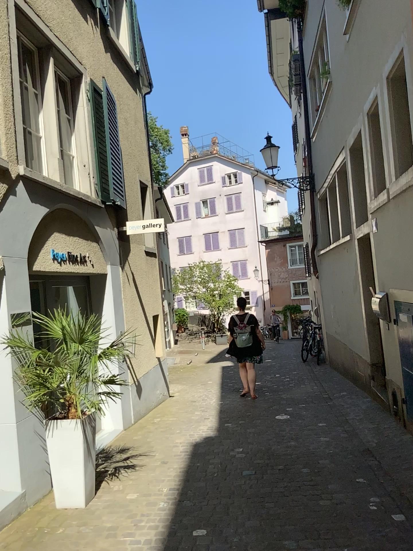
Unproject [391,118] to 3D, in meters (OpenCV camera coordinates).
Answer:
(1.73, -1.46, 4.29)

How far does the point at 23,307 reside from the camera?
3.93 meters

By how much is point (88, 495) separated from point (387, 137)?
418 centimetres

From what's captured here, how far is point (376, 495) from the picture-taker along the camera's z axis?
342 cm

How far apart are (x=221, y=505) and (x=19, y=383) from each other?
1.89m

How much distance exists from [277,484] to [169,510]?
3.00 feet

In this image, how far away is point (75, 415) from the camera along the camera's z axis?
3.75 m

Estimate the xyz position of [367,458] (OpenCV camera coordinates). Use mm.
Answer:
(1462, 1680, 4172)

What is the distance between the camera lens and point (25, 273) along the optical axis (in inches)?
156

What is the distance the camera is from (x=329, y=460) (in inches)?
165

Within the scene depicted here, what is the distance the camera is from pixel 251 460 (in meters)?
4.36

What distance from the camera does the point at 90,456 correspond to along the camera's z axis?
3.77 meters

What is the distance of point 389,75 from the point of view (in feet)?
14.1

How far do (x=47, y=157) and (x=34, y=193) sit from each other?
56 centimetres

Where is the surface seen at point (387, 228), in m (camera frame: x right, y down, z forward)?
(1.83, -0.47, 4.66)

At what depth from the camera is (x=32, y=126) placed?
172 inches
